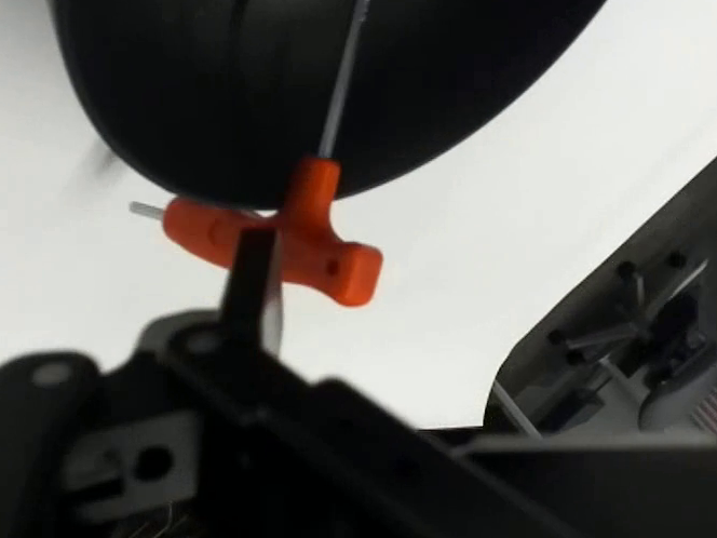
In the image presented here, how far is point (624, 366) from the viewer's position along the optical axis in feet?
7.431

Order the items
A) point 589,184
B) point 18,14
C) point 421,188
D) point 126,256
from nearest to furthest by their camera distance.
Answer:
point 18,14 → point 126,256 → point 421,188 → point 589,184

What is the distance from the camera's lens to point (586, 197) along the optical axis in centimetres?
47.0

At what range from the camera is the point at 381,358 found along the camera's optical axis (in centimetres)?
50.0

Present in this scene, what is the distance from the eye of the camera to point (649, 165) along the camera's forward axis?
475 millimetres

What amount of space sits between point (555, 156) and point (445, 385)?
0.214 m

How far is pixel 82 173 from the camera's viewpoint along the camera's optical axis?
29.7 centimetres

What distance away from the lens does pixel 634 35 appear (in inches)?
14.89

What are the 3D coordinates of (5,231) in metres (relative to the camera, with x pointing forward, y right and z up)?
(0.300, -0.132, 0.014)

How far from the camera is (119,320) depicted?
1.197ft

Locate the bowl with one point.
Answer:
[154, 51]

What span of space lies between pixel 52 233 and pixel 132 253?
3.7cm

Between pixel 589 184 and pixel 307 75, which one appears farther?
pixel 589 184

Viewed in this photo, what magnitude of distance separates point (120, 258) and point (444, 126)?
0.150m

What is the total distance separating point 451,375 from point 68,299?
0.996ft

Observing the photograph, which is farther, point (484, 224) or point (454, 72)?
point (484, 224)

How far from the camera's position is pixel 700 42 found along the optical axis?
1.336 ft

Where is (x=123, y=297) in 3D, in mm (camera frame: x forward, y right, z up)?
(356, -104, -13)
